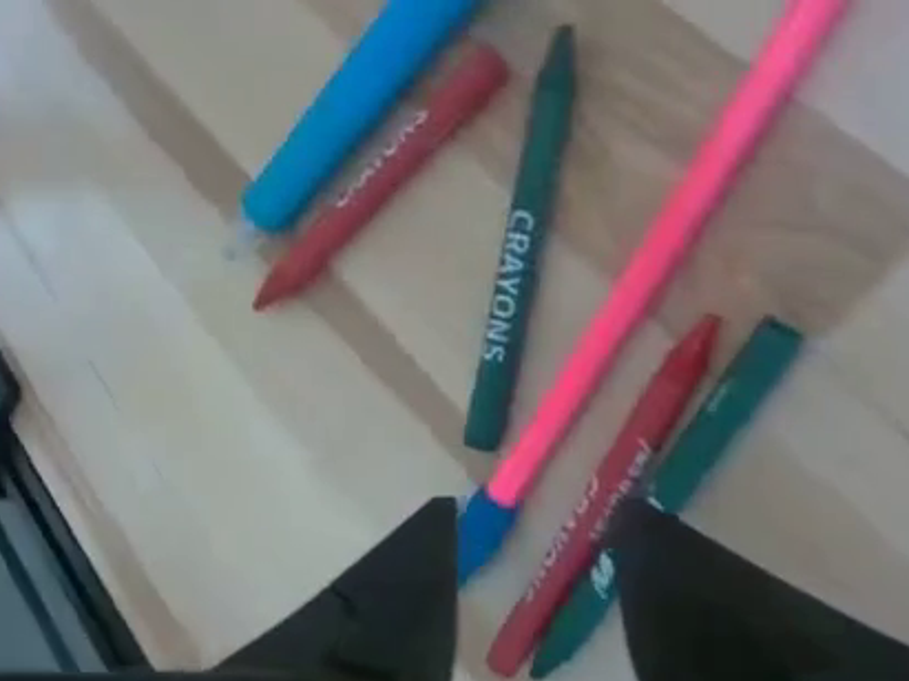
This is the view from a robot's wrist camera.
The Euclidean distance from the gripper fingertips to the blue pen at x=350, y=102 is 4.3 inches.
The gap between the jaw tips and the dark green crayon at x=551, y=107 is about 3.4 inches.
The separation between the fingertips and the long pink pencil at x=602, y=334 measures 1.9 inches.
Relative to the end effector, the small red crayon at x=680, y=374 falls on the right.
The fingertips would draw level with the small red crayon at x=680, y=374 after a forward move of 1.3 inches.
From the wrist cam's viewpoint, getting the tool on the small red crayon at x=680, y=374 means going up.
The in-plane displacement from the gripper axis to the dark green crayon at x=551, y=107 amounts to 0.2 inches right and 2.4 inches up.
